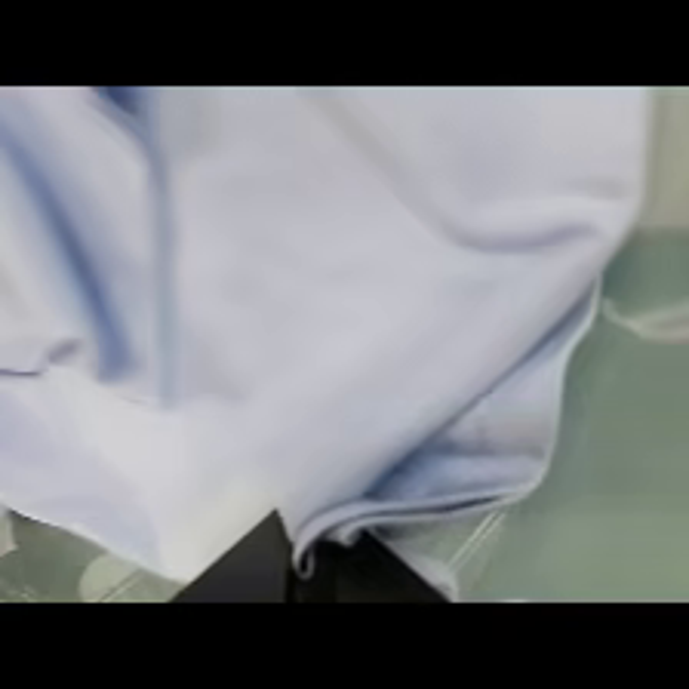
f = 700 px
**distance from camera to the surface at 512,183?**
It's about 16.4 centimeters away.

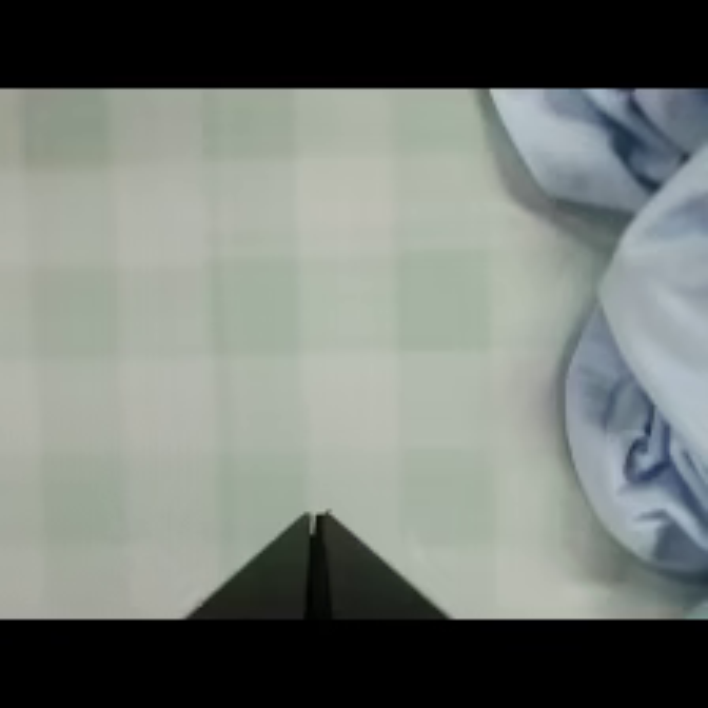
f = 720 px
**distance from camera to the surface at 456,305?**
It's about 30.0 centimeters away.

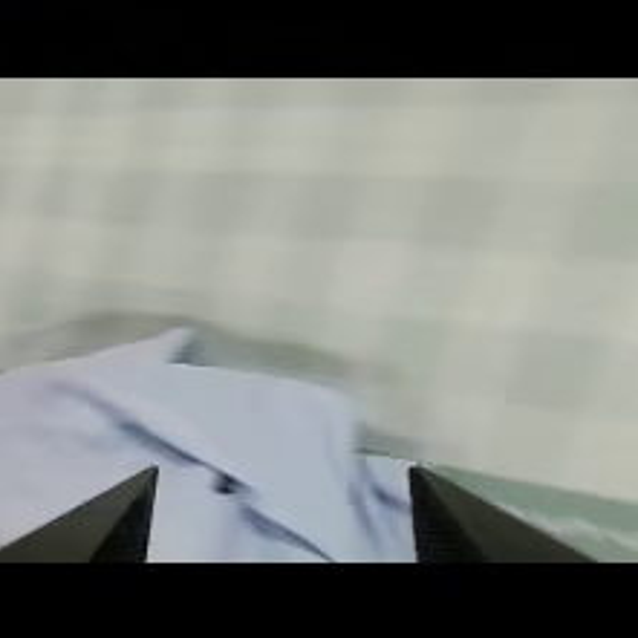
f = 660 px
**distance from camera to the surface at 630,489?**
It's about 32.1 centimeters away.

